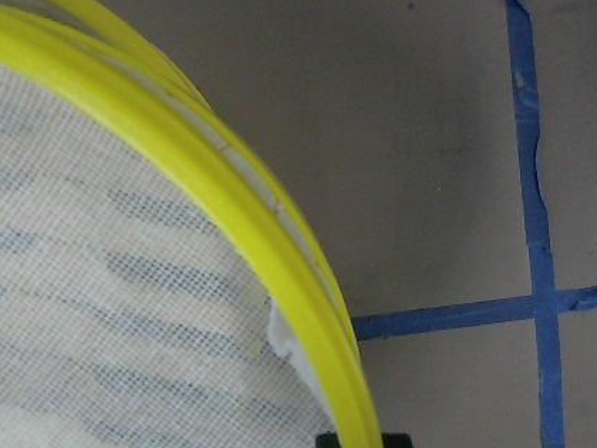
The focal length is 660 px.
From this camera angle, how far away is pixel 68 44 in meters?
0.118

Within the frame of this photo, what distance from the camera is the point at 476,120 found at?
26.6 cm

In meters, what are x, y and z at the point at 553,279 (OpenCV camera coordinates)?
(0.106, 0.023, 0.273)

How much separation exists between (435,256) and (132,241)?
0.499ft

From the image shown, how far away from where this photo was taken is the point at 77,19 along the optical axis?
0.724ft

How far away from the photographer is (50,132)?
14.9 cm

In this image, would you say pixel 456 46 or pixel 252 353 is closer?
pixel 252 353

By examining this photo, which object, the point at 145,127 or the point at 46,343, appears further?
the point at 46,343

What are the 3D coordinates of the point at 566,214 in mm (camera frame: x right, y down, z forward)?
(110, -4, 271)

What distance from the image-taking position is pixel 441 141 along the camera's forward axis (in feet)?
0.876

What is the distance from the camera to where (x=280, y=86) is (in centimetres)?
26.3

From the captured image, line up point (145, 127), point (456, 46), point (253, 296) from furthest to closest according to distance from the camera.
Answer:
point (456, 46)
point (253, 296)
point (145, 127)

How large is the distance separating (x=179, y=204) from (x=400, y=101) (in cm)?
14.0

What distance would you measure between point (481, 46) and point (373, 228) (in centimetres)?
8.4

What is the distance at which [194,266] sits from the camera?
0.503 feet

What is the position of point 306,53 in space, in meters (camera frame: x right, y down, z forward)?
(0.003, -0.067, 0.262)

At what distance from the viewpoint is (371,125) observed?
0.872 ft

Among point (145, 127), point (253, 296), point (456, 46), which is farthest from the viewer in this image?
point (456, 46)

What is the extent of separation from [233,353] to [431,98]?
0.152 metres

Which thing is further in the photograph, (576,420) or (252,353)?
(576,420)

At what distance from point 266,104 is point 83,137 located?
12.3 cm

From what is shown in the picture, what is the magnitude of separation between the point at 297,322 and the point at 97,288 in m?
0.057

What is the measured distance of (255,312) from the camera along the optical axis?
15.4cm
